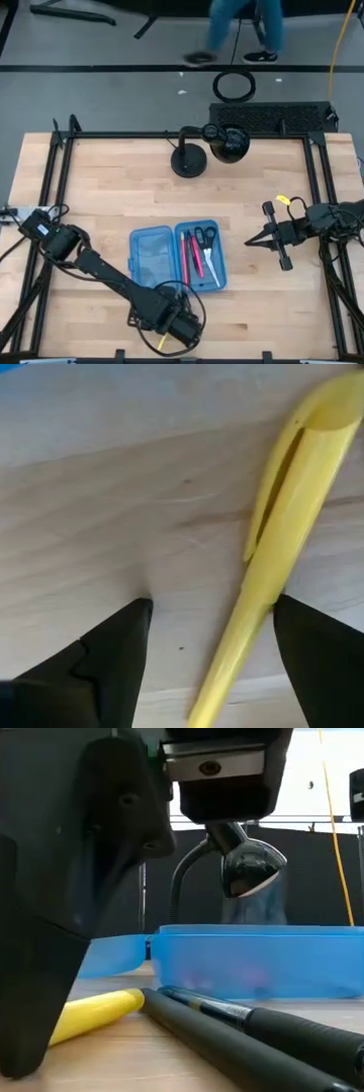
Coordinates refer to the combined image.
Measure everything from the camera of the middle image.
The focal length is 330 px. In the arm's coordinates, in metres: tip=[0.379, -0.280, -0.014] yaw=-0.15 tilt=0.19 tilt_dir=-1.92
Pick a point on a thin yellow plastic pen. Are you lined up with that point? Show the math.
Thin yellow plastic pen: at (275, 556)
Spot straight below the gripper: (206, 607)
Gap right in the image ≈ 0.018 m
Gap up in the image ≈ 0.024 m
Image right, in the arm's axes = (cos(yaw), sin(yaw)) = (cos(-0.15), sin(-0.15)) = (0.989, -0.149)
Image up, in the arm's axes = (-sin(yaw), cos(yaw)) = (0.149, 0.989)
Move = gap right · image right + gap up · image up = 0.018 · (0.989, -0.149) + 0.024 · (0.149, 0.989) = (0.021, 0.021) m
New position = tip + move = (0.379, -0.280) + (0.021, 0.021) = (0.400, -0.259) m
Distance to move = √(0.021² + 0.021²) = 0.030 m
Lined up (within 0.02 m)? 0.030 ≥ 0.02, so no
